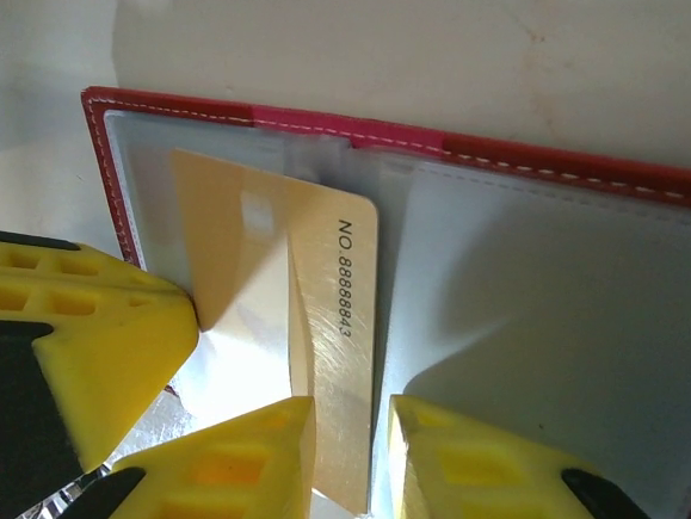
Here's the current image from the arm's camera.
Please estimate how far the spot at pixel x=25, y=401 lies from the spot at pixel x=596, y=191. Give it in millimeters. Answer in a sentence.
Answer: It comes to 106mm.
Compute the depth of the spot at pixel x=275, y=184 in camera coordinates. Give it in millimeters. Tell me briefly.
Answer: About 92mm from the camera.
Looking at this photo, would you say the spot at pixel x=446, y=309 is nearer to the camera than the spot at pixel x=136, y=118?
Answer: yes
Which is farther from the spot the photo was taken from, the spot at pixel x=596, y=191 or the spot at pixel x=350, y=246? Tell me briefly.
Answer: The spot at pixel x=350, y=246, by depth.
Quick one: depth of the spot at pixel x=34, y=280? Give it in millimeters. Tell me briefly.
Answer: Depth: 105mm.
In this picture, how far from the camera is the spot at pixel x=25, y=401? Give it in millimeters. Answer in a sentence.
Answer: I'd say 90mm.
